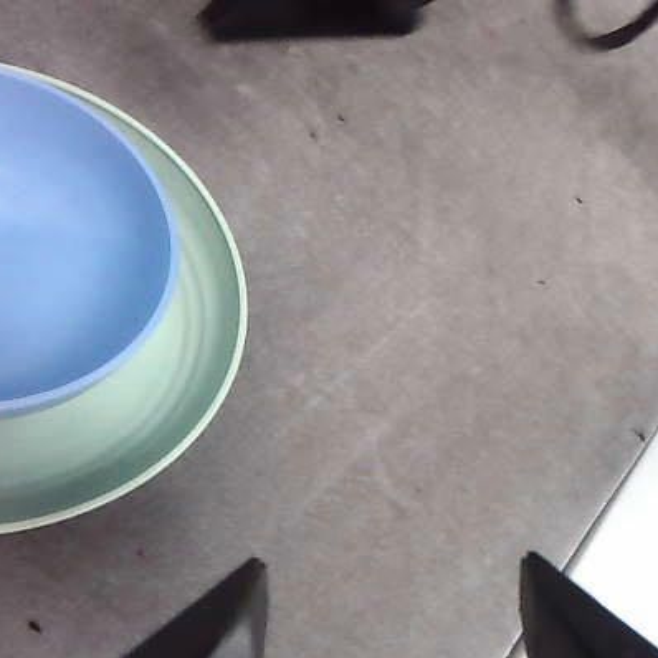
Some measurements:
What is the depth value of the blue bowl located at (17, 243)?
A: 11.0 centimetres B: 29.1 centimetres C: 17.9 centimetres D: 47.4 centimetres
B

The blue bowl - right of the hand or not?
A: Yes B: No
B

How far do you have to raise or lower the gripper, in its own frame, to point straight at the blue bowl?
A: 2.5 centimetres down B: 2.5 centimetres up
B

